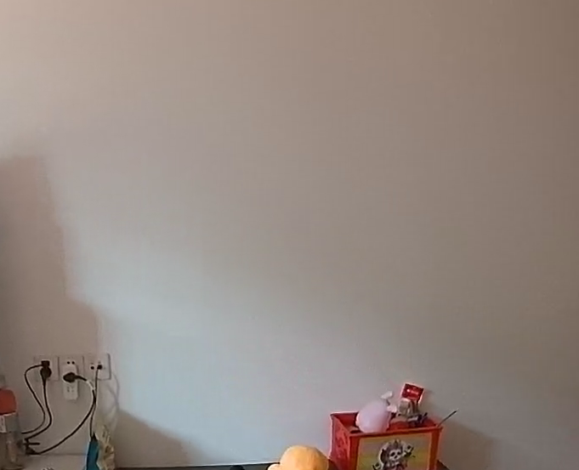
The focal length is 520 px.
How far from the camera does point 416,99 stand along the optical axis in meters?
1.882

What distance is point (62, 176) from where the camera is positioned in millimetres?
1593

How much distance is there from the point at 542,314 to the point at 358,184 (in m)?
0.907

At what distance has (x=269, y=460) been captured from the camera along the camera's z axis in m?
1.645

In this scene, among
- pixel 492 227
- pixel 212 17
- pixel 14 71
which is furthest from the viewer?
pixel 492 227

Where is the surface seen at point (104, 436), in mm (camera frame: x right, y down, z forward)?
(-547, 599, 1410)

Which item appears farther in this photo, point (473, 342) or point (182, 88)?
point (473, 342)

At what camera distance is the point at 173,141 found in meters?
1.681

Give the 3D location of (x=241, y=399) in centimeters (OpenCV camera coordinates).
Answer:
(-15.1, 53.5, 164.5)

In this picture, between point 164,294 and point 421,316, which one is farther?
point 421,316

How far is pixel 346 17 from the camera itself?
1.858m

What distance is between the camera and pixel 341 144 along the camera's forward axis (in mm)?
1800

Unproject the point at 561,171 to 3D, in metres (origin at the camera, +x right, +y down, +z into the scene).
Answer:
(1.164, -0.327, 2.006)

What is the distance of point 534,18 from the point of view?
2.059 meters

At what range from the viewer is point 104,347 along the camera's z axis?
156.8 centimetres

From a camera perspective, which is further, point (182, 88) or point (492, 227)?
point (492, 227)

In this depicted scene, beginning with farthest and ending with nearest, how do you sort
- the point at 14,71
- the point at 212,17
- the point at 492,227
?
1. the point at 492,227
2. the point at 212,17
3. the point at 14,71

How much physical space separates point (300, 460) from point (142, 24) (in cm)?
151.5

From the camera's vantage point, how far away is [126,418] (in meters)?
1.560

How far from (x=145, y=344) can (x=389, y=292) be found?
0.843m

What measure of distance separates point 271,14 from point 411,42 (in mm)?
535

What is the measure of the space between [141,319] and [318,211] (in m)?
0.682

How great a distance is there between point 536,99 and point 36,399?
226.1 cm
